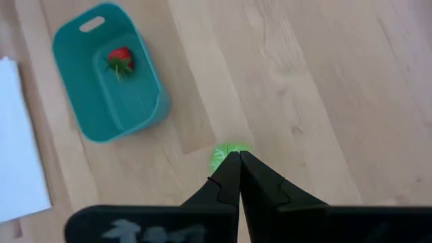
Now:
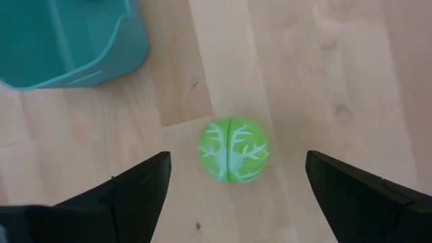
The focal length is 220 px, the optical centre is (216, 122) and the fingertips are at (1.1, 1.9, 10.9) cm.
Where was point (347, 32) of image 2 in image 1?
[291, 83]
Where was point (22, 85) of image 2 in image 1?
[100, 139]
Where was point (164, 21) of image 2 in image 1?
[177, 85]
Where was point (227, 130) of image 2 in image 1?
[226, 151]
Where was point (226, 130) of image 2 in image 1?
[226, 151]
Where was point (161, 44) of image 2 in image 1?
[177, 100]
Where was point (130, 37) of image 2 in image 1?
[162, 103]
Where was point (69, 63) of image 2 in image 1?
[118, 123]
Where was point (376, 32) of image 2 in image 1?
[308, 82]
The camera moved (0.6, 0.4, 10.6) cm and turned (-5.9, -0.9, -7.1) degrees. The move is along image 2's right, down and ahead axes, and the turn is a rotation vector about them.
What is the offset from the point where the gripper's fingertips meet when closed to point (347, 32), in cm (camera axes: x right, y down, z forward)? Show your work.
Match in image 1: (291, 83)
Lens distortion: small
Without the rotation = (291, 83) rotated by (5.9, 0.9, 7.1) degrees = (302, 69)
Shift in x = 302 - 347 = -45 px
Pixels from centre = 302 - 216 = 86 px
Depth = (focal length * move right - pixels from centre * move ahead) / shift = (220 * 0.6 - 86 * 10.6) / (-45) = (132 - 911.6) / (-45) = -779.6 / (-45) = 17.3 cm
Right of the camera: about 10.4 cm
Down from the camera: about -7.2 cm
From the fingertips = (right, down, depth) - fingertips = (10.4, -7.2, 17.3) - (1.1, 1.9, 10.9) = (9.3, -9.1, 6.4) cm
Between the fingers? no
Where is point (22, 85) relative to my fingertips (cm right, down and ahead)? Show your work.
Match in image 1: (100, 139)
Lens distortion: small
Without the rotation = (100, 139) rotated by (5.9, 0.9, 7.1) degrees = (104, 102)
Shift in x = 104 - 22 = 82 px
Pixels from centre = 104 - 216 = -112 px
Depth = (focal length * move right - pixels from centre * move ahead) / shift = (220 * 0.6 - (-112) * 10.6) / 82 = (132 - (-1187.2)) / 82 = 1319.2 / 82 = 16.1 cm
Right of the camera: about -14.4 cm
Down from the camera: about -2.8 cm
From the fingertips = (right, down, depth) - fingertips = (-14.4, -2.8, 16.1) - (1.1, 1.9, 10.9) = (-15.5, -4.7, 5.2) cm
Between the fingers? no
